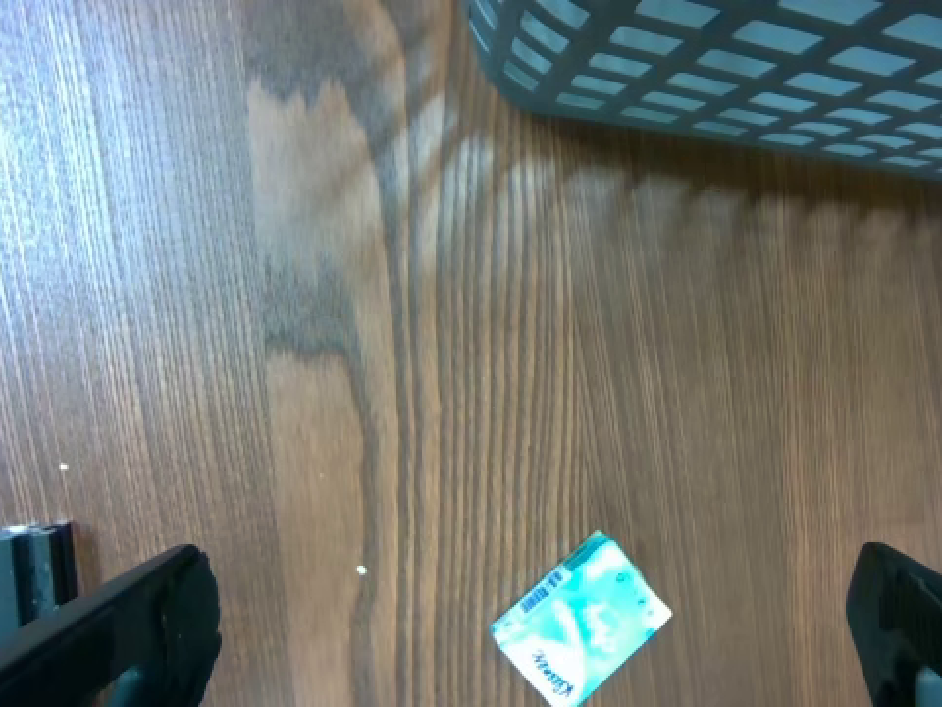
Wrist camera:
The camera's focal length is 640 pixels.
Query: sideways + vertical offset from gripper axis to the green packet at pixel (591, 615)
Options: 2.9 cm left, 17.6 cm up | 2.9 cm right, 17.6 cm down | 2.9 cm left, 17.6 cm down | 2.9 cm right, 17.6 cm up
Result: 2.9 cm right, 17.6 cm down
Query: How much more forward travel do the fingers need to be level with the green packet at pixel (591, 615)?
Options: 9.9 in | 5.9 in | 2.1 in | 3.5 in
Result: 5.9 in
